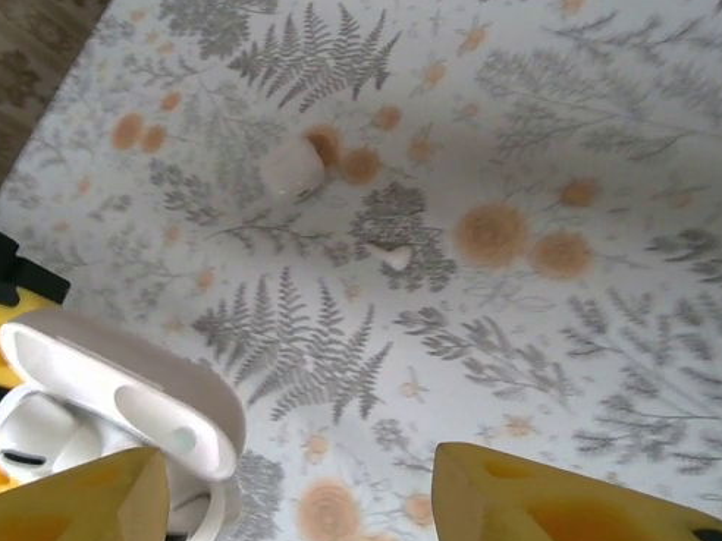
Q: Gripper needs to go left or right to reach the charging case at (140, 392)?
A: left
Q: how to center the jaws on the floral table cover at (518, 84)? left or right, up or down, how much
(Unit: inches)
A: right: 5.7 inches; up: 0.6 inches
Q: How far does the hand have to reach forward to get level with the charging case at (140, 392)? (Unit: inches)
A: 0.8 inches
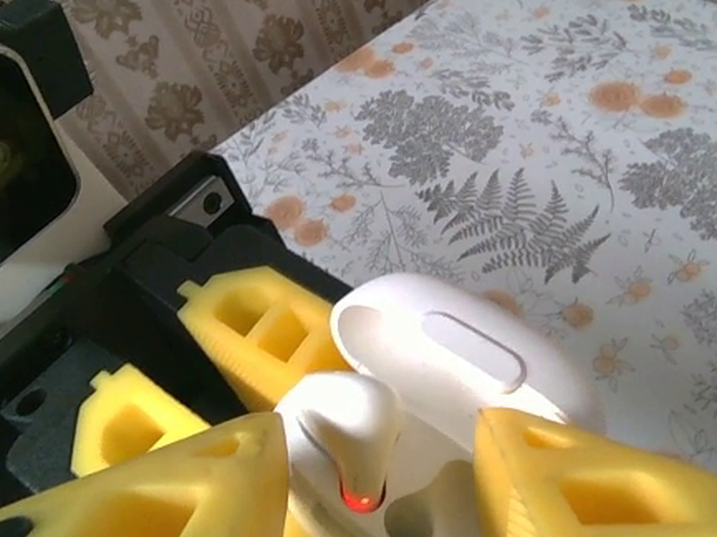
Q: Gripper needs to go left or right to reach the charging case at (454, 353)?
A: right
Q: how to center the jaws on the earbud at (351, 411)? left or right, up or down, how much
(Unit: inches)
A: left: 0.2 inches; up: 0.3 inches
